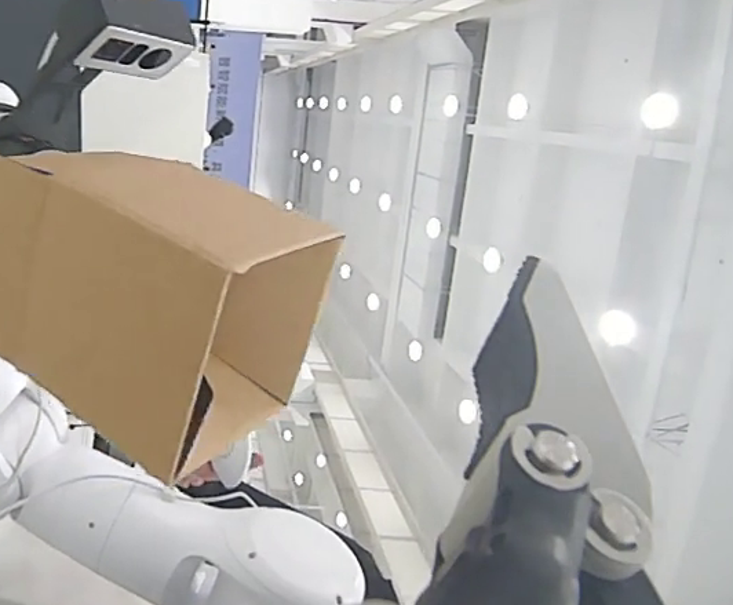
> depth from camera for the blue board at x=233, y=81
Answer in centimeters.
713.7 cm
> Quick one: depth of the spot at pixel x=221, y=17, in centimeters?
688.1 cm
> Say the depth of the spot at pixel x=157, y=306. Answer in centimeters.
19.9 cm
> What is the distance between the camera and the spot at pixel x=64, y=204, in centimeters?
20.5 cm
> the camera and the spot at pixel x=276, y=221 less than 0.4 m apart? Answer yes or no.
yes
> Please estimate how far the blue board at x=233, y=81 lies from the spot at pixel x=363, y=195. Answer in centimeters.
221.5 cm
